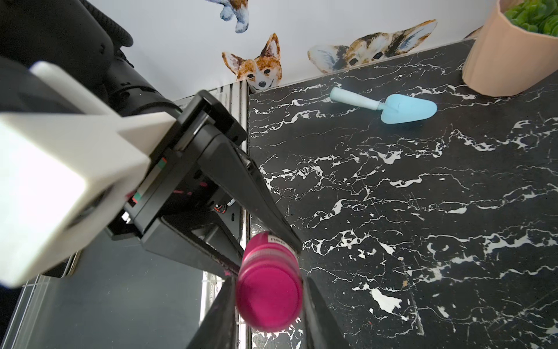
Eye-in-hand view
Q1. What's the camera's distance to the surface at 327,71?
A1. Roughly 53.4 cm.

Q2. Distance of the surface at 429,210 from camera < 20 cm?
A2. No.

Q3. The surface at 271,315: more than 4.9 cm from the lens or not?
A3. Yes.

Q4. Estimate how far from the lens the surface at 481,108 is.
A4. That's 36.4 cm.

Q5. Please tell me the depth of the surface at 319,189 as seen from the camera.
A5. Close to 38.7 cm.

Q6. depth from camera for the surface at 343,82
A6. Its depth is about 46.1 cm.

